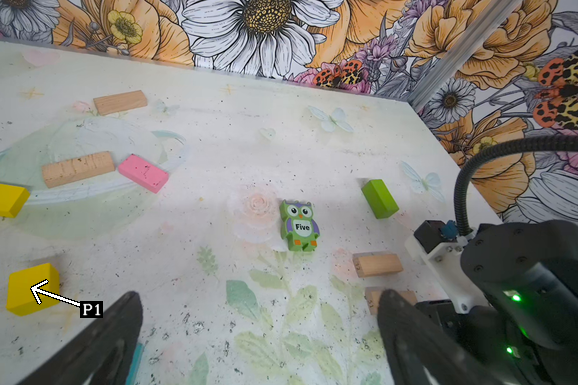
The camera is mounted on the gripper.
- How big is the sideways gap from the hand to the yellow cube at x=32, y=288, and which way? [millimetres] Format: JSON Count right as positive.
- {"right_mm": -205}
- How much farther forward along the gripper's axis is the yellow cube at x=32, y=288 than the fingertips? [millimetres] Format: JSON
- {"answer_mm": 92}
